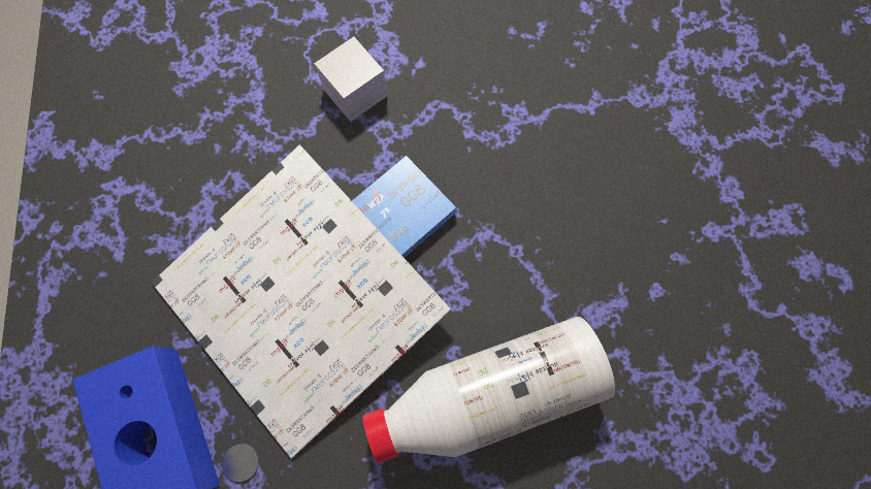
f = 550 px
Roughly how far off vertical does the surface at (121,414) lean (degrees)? 90
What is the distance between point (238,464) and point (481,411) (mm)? 166
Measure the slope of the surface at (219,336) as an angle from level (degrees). 10
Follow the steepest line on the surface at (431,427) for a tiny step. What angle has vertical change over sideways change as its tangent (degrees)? 28
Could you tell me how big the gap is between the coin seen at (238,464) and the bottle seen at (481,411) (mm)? 77
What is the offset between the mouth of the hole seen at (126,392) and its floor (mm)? 10
